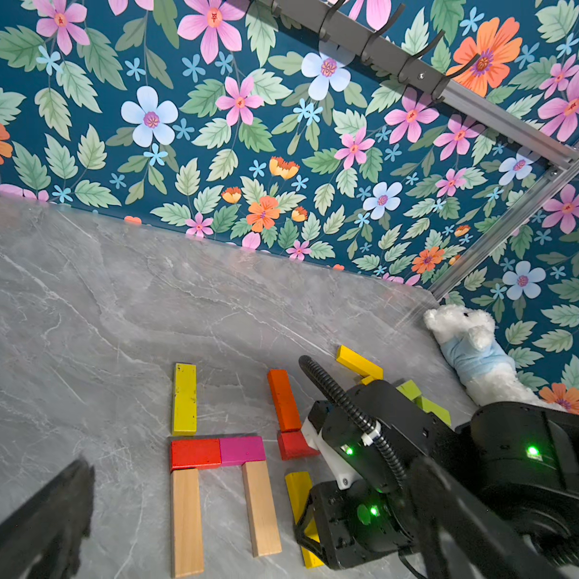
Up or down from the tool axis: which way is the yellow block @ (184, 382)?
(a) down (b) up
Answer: a
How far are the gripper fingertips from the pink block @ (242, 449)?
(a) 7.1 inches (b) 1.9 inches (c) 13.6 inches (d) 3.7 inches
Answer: c
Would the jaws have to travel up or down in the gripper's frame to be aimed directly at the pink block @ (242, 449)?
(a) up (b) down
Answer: b
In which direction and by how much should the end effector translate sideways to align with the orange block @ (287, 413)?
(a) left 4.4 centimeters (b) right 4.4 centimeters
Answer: b
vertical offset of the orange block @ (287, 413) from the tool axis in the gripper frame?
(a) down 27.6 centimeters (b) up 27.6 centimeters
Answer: a
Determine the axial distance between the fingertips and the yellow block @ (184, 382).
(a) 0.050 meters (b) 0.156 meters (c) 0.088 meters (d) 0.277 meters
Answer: d
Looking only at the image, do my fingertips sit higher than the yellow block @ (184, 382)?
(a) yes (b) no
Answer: b
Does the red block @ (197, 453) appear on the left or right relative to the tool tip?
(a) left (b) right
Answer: a
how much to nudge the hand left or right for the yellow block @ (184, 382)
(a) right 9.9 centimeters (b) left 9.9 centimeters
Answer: b
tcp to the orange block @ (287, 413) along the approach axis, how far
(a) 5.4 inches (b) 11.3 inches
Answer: b
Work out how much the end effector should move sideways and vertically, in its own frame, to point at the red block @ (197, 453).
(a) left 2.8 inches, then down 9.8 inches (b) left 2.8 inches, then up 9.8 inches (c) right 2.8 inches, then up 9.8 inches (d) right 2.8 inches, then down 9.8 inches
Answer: a
